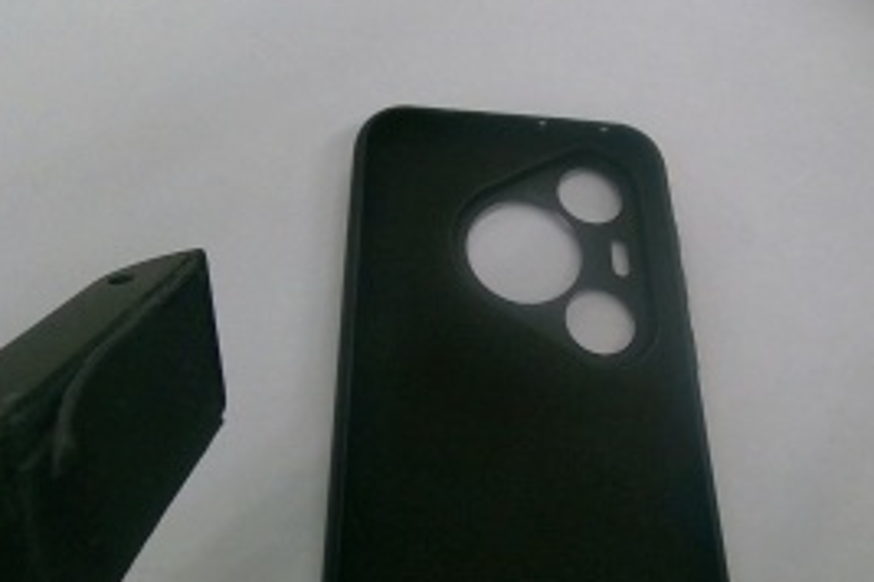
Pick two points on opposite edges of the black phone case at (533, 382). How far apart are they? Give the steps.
True size ≈ 8.1 cm
Edge pixels: (342, 382), (695, 382)
Apparent size = 695 - 342 = 353 px
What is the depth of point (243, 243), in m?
0.166
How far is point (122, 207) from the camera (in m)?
0.165
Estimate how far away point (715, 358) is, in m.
0.174
